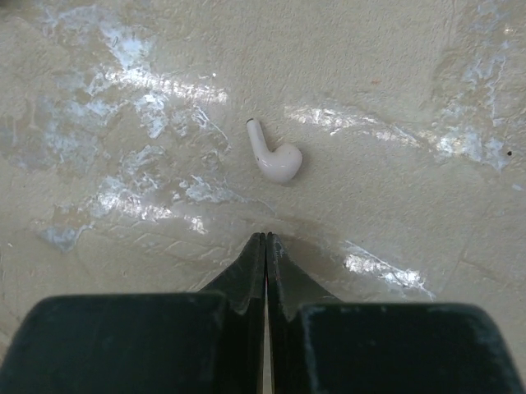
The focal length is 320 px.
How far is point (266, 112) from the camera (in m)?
0.145
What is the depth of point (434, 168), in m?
0.140
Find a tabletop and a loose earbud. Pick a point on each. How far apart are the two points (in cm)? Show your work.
Tabletop: pixel (394, 66), depth: about 13.7 cm
Loose earbud: pixel (277, 158), depth: about 13.5 cm
Offset in the image plane: about 6.4 cm
Depth offset = 13.7 - 13.5 = 0.2 cm
Straight-line distance = sqrt(offset in the image plane^2 + depth offset^2) = sqrt(6.4^2 + 0.2^2) = 6.4 cm
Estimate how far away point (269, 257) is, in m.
0.112
